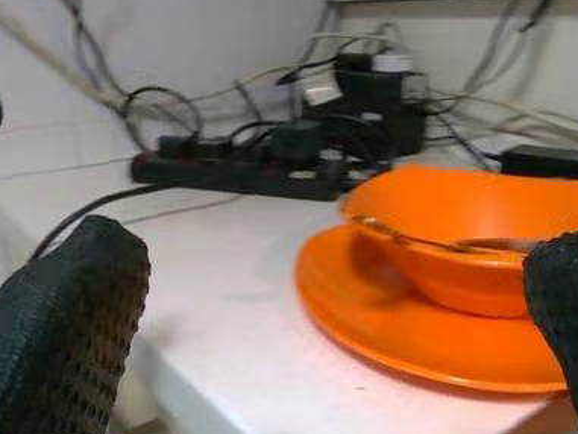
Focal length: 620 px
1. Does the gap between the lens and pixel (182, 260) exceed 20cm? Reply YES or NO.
YES
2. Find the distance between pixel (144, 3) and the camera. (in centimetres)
The depth is 77.6cm.
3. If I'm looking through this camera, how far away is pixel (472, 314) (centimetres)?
Maybe 36.2cm.
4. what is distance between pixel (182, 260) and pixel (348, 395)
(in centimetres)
roughly 21.7cm
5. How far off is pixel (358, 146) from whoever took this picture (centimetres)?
Pixel (358, 146) sits about 73.0cm away.
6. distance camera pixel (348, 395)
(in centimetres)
I'd estimate 30.9cm.
